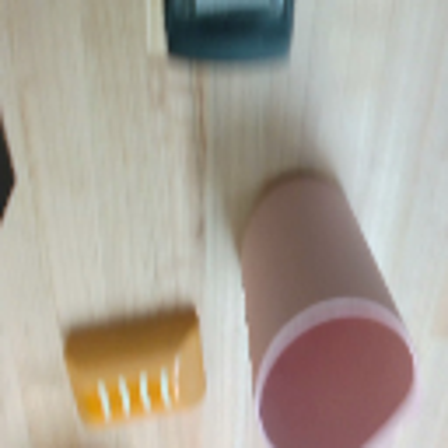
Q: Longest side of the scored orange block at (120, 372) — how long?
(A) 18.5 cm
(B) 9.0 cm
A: B
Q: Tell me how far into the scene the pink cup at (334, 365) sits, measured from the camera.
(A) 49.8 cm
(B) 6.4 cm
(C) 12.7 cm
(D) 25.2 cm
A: D
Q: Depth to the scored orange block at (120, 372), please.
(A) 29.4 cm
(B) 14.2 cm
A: A
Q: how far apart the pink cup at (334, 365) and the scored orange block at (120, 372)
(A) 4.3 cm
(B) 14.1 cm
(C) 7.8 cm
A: B
